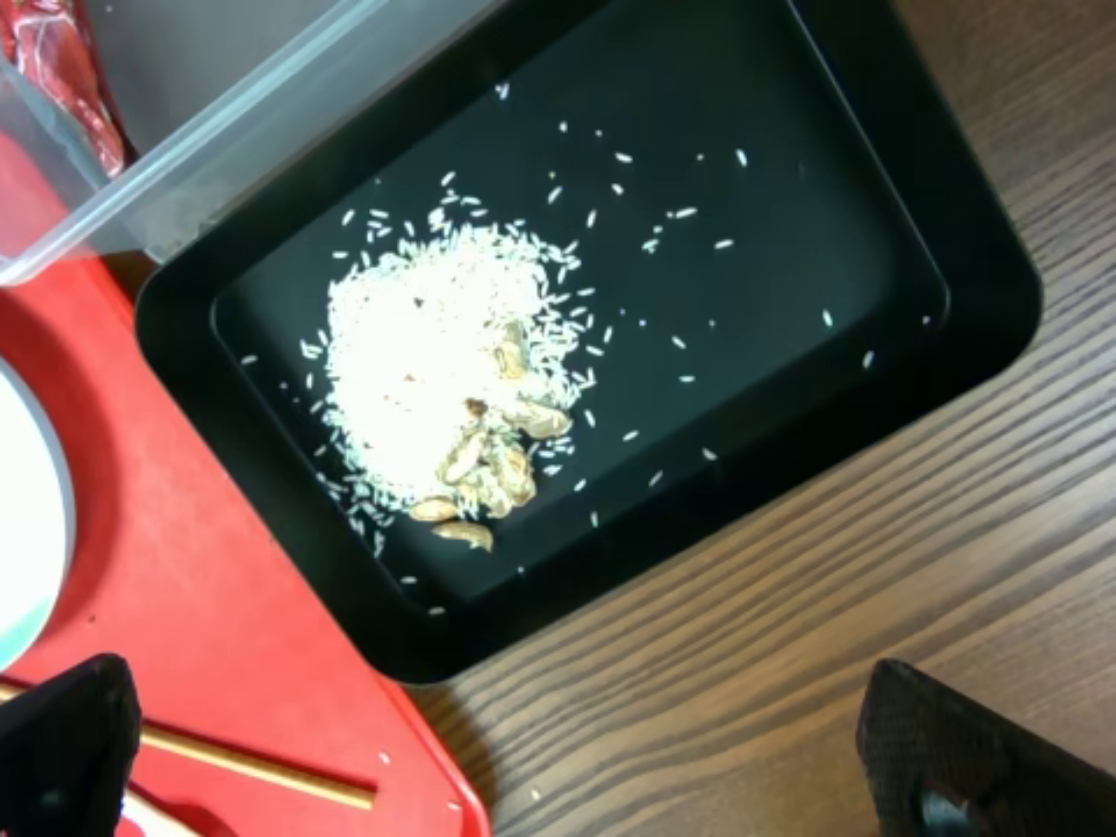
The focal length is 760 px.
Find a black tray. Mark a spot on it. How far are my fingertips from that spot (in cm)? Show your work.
Where the fingertips would meet: at (495, 694), depth ≈ 9.5 cm
Black tray: at (859, 210), depth ≈ 27.4 cm
Ahead = object depth - fingertip depth = 27.4 - 9.5 = 17.9 cm
Right of the fingertips ≈ 13.2 cm
Down from the fingertips ≈ -11.0 cm
Total distance = sqrt(ahead^2 + right^2 + down^2) = sqrt(17.9^2 + 13.2^2 + (-11.0)^2) = 24.8 cm
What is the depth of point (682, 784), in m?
0.336
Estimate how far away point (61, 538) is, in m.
0.314
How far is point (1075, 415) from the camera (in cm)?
28.3
